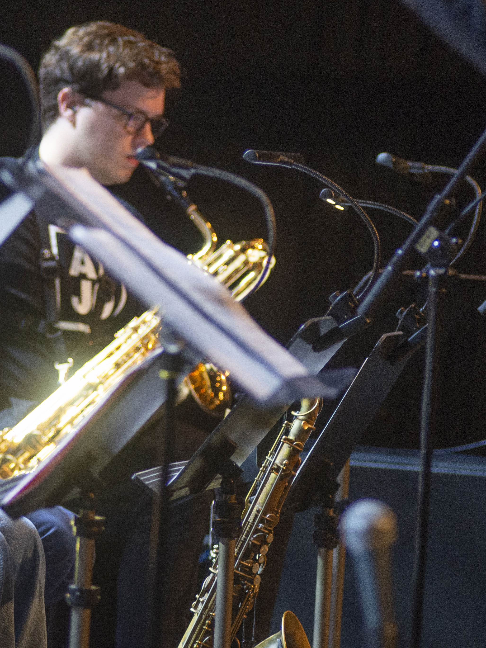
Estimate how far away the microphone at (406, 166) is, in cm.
760.0
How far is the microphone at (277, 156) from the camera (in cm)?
750.0
